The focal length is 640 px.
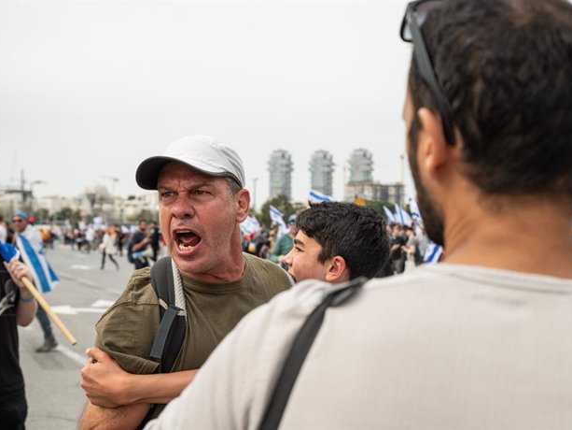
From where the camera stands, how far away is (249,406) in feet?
3.29

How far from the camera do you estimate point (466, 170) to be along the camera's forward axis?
102 cm

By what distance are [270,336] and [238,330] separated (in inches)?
2.5

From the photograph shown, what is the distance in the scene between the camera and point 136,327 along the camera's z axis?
2.04 metres

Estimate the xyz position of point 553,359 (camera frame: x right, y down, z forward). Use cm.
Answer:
(38, 21, 92)

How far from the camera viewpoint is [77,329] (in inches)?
406

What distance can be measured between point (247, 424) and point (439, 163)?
20.4 inches

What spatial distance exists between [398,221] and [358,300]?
21809 mm

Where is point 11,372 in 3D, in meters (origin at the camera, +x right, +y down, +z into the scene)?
(-1.59, 0.91, 3.74)

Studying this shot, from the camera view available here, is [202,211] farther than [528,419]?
Yes

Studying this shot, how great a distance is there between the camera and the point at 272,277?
2.80 m

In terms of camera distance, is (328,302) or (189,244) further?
(189,244)

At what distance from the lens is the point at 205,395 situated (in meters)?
1.03

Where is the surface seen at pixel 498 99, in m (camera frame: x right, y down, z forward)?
(0.32, -0.17, 0.96)

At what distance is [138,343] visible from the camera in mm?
2023

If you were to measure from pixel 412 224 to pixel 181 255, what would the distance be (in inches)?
717

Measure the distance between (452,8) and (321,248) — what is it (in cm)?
264

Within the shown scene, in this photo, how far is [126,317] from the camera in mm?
2053

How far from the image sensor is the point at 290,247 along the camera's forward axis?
11640 millimetres

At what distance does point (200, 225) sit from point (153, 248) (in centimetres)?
1518

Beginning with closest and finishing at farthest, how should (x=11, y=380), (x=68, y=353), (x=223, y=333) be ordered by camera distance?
(x=223, y=333) → (x=11, y=380) → (x=68, y=353)

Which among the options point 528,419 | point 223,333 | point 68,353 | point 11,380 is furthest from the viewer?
point 68,353

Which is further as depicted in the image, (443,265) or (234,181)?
(234,181)
